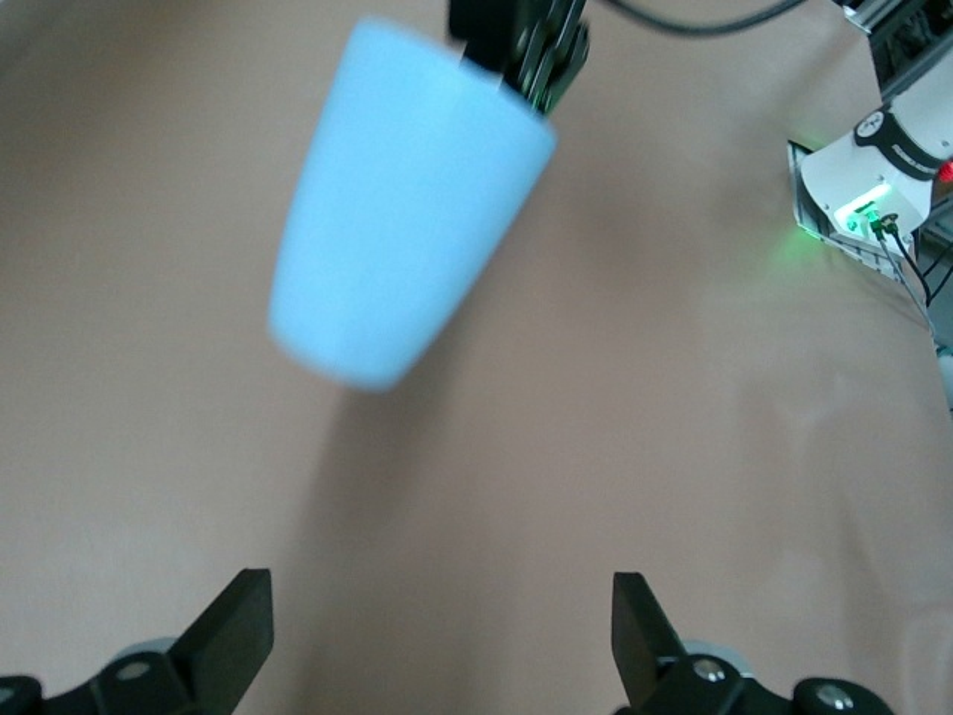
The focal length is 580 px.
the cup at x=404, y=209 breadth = 9 centimetres
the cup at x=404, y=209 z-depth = 23 centimetres
